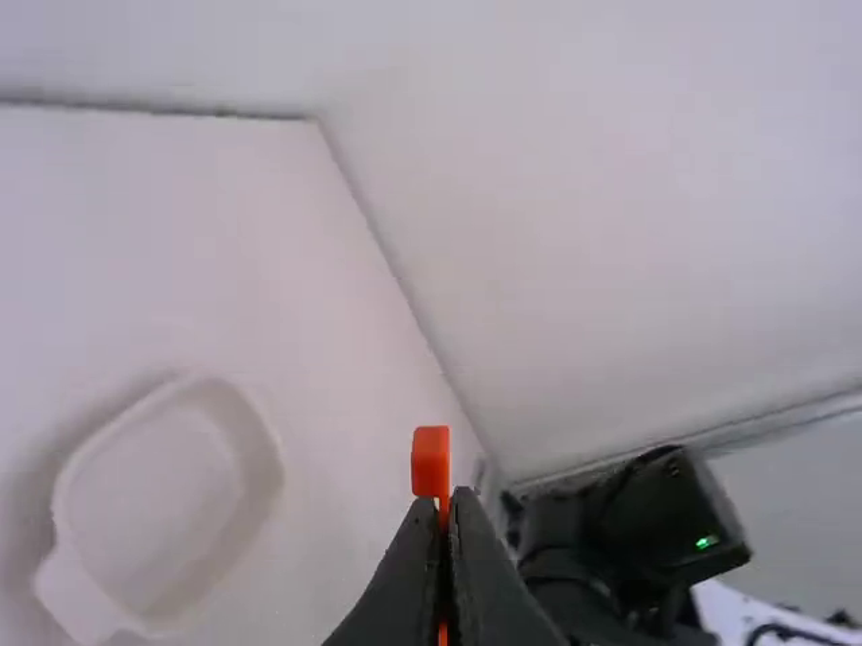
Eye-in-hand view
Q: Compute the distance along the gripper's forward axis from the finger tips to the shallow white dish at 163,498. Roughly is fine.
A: 23 cm
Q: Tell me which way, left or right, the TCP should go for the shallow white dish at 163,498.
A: Left
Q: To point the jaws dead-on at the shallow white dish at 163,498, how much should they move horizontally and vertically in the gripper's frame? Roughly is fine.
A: Left by 21 cm / down by 22 cm
